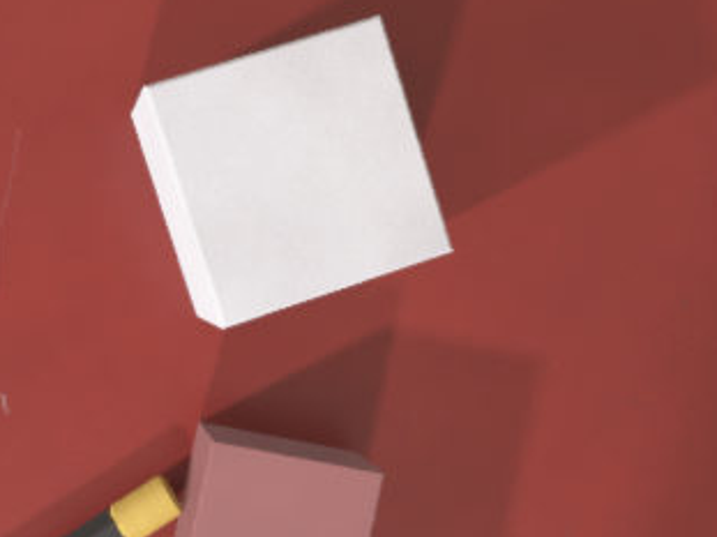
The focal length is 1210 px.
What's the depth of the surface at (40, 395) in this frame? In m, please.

0.27 m

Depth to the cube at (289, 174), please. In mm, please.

230 mm

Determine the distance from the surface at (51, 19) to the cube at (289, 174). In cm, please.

7 cm

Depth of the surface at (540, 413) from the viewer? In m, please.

0.29 m

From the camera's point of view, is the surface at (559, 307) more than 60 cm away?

No

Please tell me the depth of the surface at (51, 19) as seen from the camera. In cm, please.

27 cm

